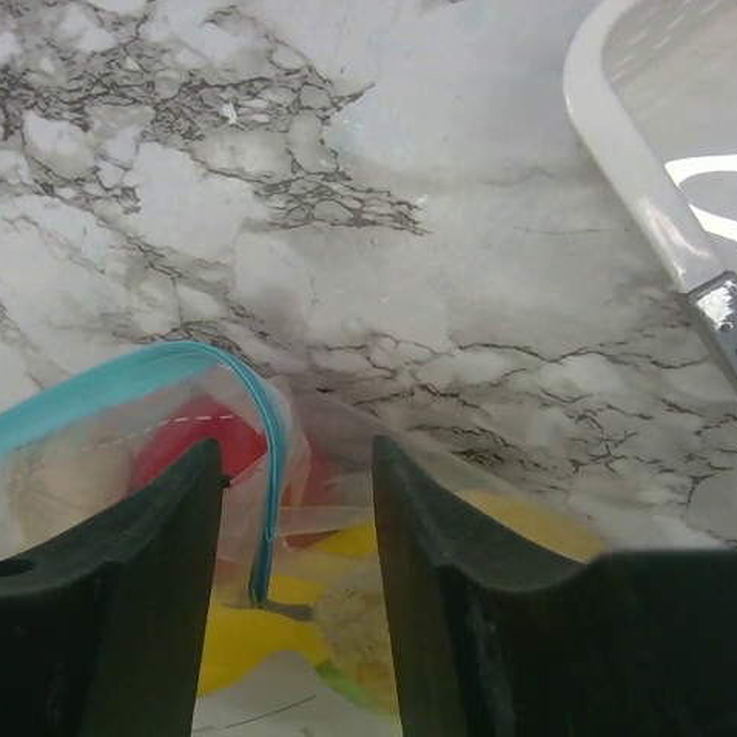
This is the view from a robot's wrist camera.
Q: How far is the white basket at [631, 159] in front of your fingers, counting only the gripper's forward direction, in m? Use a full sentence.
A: The gripper's remaining advance to be level with the white basket at [631, 159] is 0.042 meters.
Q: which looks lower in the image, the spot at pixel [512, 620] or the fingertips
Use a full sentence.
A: The spot at pixel [512, 620] is lower in the image.
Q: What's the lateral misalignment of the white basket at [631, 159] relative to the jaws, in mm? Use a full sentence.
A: For the fingers to line up with the white basket at [631, 159], the hand should shift 76 millimeters to the right.
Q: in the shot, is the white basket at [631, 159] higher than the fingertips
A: Yes.
